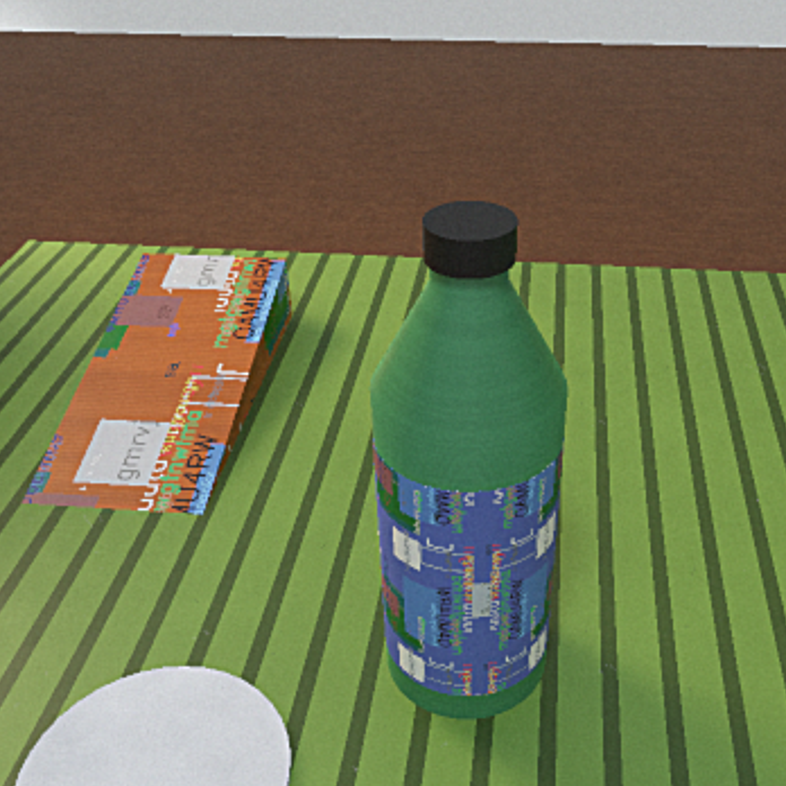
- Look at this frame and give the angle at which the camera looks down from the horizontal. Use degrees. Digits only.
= 34
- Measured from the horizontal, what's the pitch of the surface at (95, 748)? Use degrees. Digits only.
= 0
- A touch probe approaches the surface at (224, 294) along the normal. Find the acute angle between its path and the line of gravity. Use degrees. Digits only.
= 12
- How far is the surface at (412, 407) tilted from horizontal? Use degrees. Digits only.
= 62
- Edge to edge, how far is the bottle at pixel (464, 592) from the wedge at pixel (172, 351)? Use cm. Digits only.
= 13
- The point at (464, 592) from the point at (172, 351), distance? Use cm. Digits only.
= 31
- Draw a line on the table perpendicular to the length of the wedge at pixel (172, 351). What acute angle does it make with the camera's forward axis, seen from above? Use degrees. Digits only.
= 82
